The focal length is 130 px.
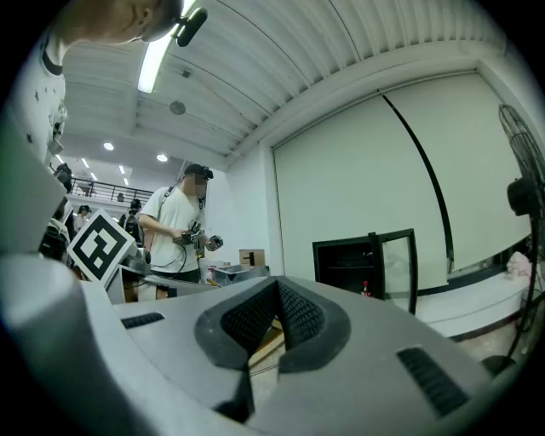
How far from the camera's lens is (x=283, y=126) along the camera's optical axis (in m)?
1.701

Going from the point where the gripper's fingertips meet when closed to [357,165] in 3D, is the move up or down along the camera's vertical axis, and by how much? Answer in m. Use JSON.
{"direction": "up", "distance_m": 0.570}

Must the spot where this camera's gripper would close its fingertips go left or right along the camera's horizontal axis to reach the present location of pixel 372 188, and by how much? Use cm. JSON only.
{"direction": "right", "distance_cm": 94.8}

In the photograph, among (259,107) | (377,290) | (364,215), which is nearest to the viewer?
(377,290)

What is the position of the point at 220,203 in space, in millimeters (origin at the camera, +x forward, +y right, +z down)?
(2725, -1192, -251)

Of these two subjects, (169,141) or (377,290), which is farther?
(169,141)

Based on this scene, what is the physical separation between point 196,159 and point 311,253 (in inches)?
104.41

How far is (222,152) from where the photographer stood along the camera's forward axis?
8.275 feet

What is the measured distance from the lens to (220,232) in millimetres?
2536

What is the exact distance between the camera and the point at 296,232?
5.236 feet

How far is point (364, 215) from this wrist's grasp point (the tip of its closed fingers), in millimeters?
1305

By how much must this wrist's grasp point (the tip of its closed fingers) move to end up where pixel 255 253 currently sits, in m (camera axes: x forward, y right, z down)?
(1.552, -0.231, 0.453)

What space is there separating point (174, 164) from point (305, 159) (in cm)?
513.6

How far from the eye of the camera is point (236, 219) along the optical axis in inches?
86.15

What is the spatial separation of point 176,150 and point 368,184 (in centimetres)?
302.2

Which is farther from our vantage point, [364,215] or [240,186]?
[240,186]

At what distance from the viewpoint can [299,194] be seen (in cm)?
163.4

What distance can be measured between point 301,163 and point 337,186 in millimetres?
622

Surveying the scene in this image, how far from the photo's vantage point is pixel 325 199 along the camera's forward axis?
54.20 inches

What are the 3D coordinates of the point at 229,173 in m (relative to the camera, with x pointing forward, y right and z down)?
(2.639, -0.963, -0.912)

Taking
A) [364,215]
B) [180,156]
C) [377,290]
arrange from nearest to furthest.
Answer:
[377,290] < [364,215] < [180,156]

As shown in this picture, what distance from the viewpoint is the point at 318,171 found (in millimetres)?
1469

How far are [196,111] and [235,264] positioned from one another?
2.559 metres

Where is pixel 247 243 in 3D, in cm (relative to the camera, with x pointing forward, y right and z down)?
(188.8, -39.8, 43.3)

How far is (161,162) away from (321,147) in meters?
5.466

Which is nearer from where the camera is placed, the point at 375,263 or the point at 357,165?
the point at 375,263

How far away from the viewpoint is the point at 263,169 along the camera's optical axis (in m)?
1.840
